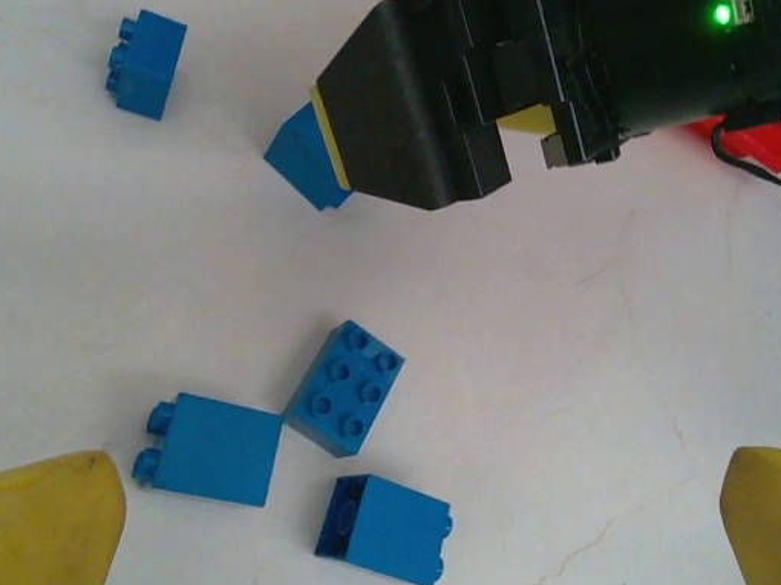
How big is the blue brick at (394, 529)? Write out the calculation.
Physical span ≈ 4.7 cm
Edge pixels: (328, 510), (441, 543)
Apparent span = sqrt((441 - 328)^2 + (543 - 510)^2) = 118 px
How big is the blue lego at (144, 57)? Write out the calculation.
Physical span ≈ 4.2 cm
Edge pixels: (128, 111), (157, 15)
Apparent span = sqrt((157 - 128)^2 + (111 - 15)^2) = 100 px
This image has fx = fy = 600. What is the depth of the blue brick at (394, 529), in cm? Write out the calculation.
Distance = focal length * physical span / apparent span = 600 * 4.7 / 118 = 23.9 cm
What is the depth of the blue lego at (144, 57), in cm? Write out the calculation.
Distance = focal length * physical span / apparent span = 600 * 4.2 / 100 = 25.2 cm
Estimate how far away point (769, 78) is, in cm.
15.0
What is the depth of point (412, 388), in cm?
28.5
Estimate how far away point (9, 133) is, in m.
0.235
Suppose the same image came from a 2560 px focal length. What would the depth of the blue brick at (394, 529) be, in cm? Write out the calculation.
Distance = focal length * physical span / apparent span = 2560 * 4.7 / 118 = 102.0 cm
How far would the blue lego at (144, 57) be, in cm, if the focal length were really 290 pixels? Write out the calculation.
Distance = focal length * physical span / apparent span = 290 * 4.2 / 100 = 12.2 cm
